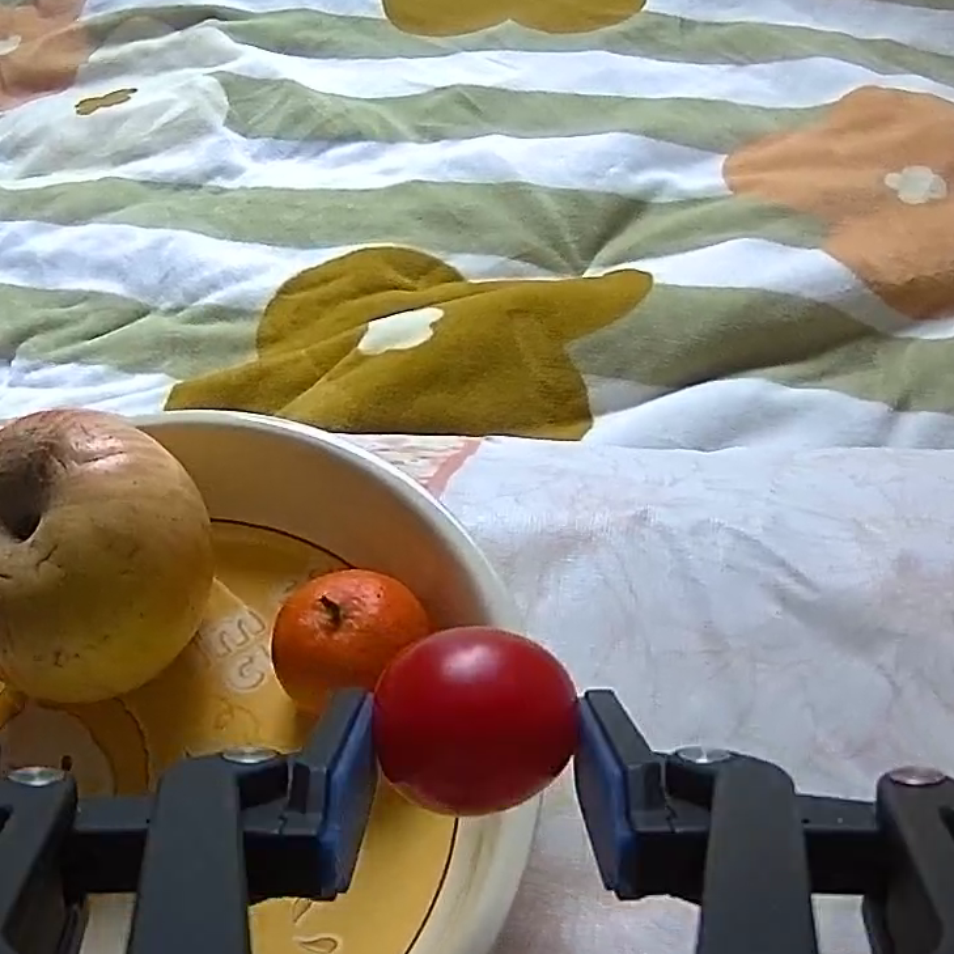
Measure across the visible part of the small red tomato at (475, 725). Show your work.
Physical size ≈ 2.7 cm
Endpoints: (475, 627), (475, 813)
Size in pixels = 813 − 627 = 186 px
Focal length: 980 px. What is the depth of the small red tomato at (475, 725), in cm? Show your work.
Distance = focal length × physical size / size in pixels = 980 × 2.7 / 186 = 14.2 cm
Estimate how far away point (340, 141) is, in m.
0.768
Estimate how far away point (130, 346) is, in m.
0.647
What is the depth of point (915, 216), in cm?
64.3
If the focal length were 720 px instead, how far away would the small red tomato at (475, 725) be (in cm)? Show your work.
Distance = focal length × physical size / size in pixels = 720 × 2.7 / 186 = 10.5 cm
